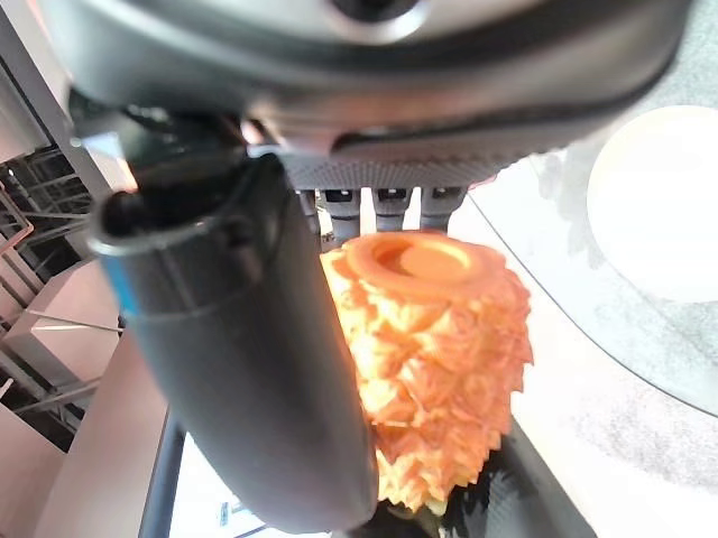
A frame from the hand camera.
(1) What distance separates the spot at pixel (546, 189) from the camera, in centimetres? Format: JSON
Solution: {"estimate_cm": 48.1}
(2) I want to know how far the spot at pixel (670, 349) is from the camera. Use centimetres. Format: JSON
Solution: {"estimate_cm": 37.6}
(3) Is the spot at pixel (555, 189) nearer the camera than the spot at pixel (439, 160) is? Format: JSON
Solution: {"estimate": false}
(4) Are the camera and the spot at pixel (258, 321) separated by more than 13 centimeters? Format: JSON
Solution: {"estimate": false}
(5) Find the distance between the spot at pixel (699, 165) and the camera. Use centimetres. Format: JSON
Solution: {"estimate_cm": 27.9}
